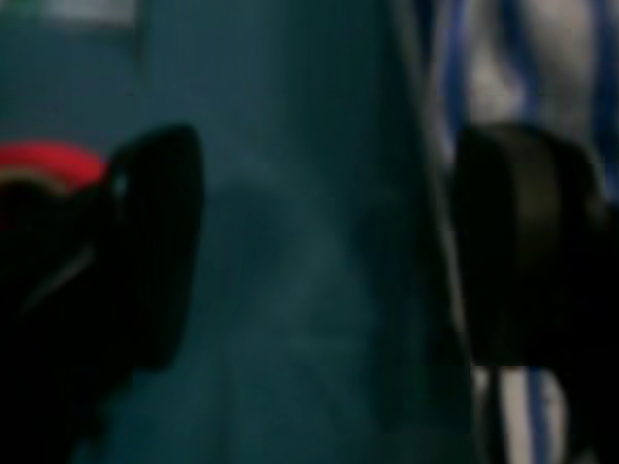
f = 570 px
* **farther from lens, point <339, 181> or point <440, 89>:** point <339, 181>
* **point <393, 433> rearward offset from point <431, 181> (centimeters):** 2.5
* **depth at point <16, 63> (centimeters):** 15.2
* **point <31, 186> observed depth (centimeters):** 15.9
* **depth reading for point <371, 356> (centimeters):** 16.5
* **point <16, 63> to point <431, 181> dist (centimeters):** 11.2
